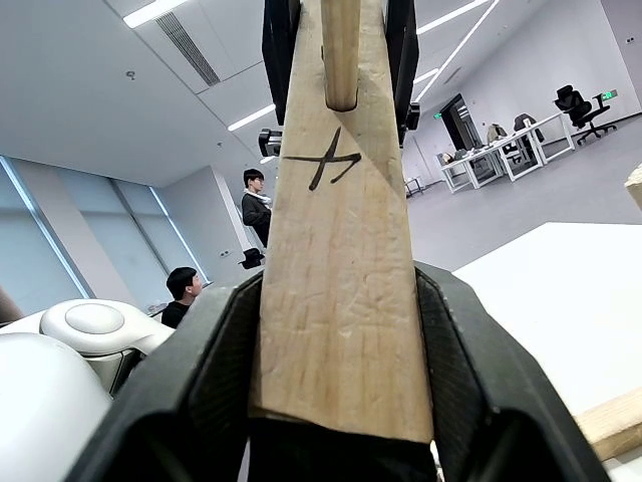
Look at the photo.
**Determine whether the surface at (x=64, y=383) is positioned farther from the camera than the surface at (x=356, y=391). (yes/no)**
yes

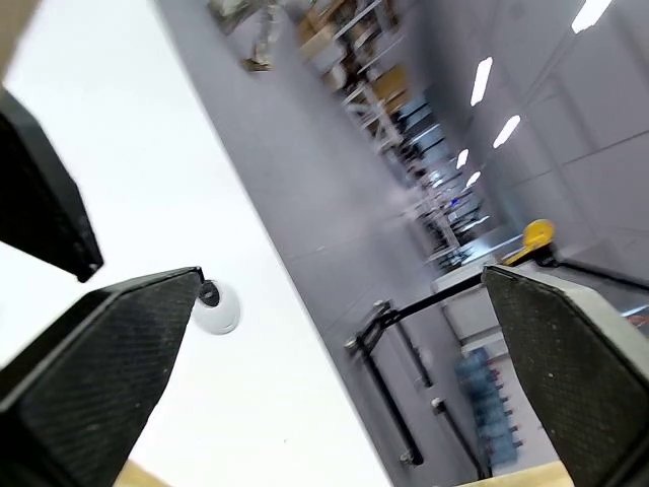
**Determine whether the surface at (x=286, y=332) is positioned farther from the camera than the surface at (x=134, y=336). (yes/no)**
yes

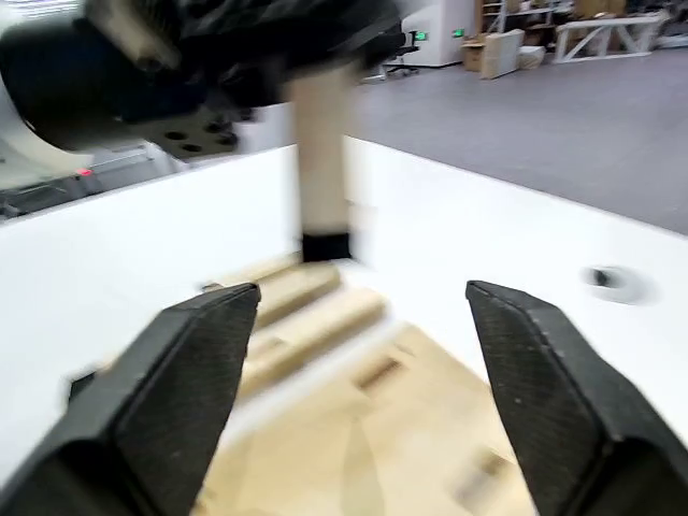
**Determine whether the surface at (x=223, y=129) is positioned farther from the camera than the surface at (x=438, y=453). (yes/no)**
no

